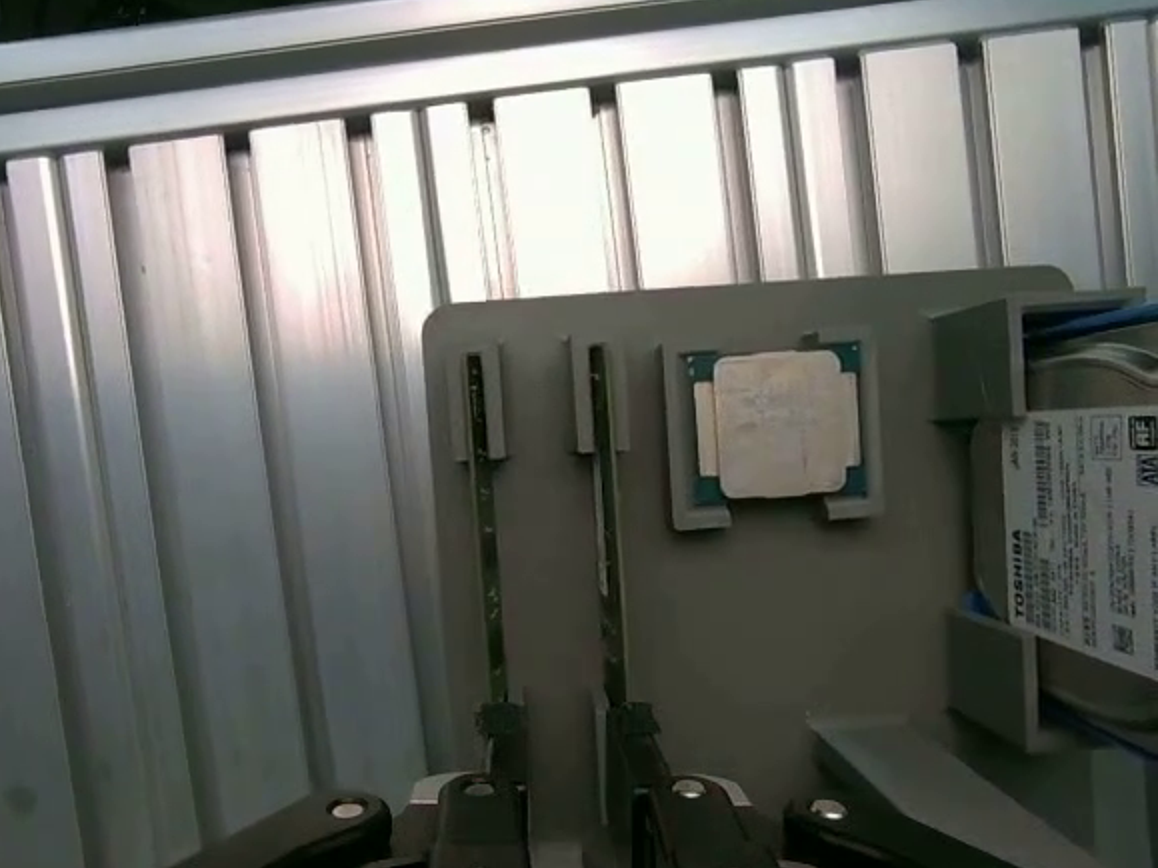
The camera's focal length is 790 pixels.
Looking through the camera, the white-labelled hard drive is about 193mm away.
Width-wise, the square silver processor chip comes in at 42mm.
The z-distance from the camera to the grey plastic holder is 251mm.
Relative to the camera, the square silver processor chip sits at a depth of 235mm.
